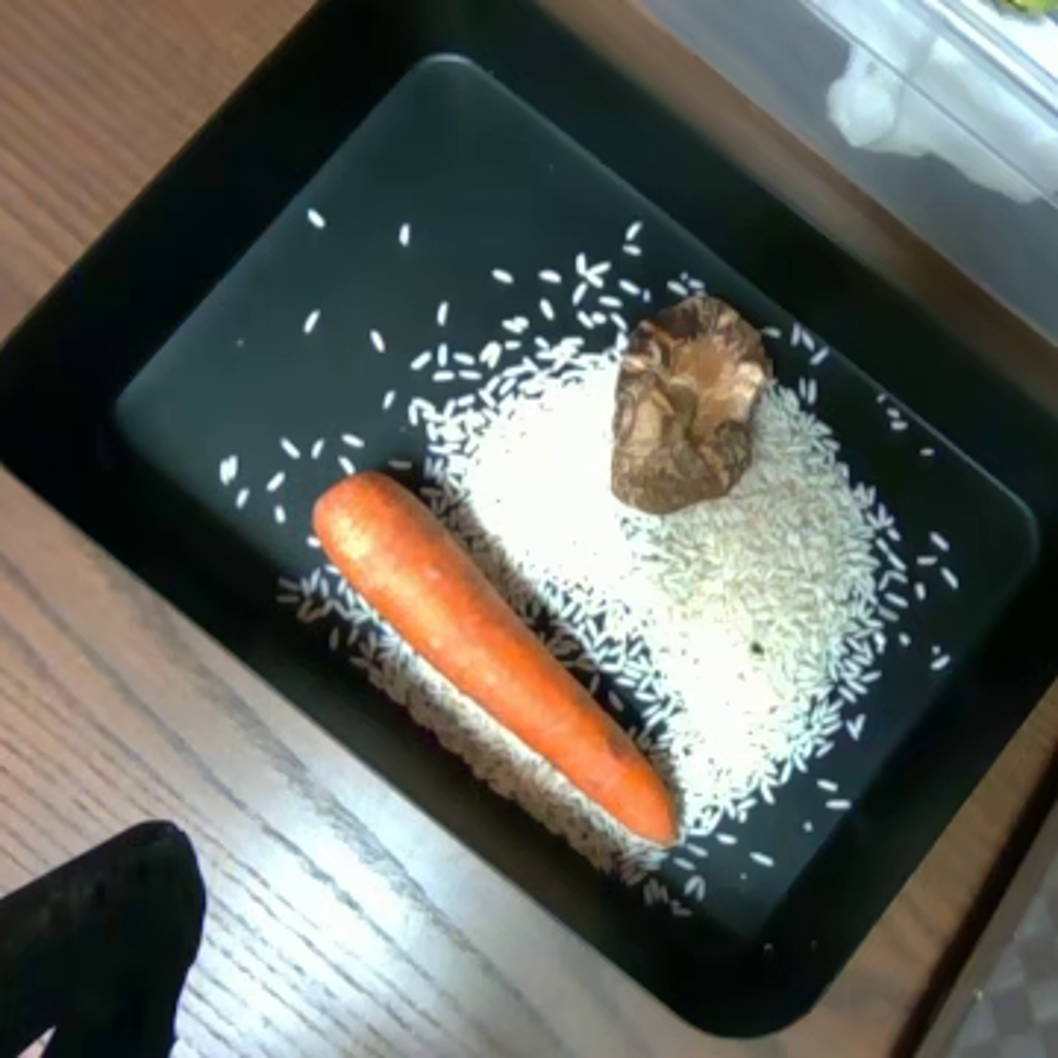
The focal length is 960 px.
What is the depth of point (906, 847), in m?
0.255
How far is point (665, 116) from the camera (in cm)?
26.6
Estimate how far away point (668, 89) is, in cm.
30.3
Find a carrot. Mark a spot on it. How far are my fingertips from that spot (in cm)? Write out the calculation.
Where the fingertips would meet: pixel (643, 868), depth ≈ 9.5 cm
Carrot: pixel (395, 553), depth ≈ 25.3 cm
Forward = object depth - fingertip depth = 25.3 - 9.5 = 15.8 cm
Right of the fingertips ≈ -6.7 cm
Down from the fingertips ≈ -2.8 cm
Straight-line distance = sqrt(forward^2 + right^2 + down^2) = sqrt(15.8^2 + (-6.7)^2 + (-2.8)^2) = 17.4 cm
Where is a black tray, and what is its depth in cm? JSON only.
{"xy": [433, 116], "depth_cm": 29.6}
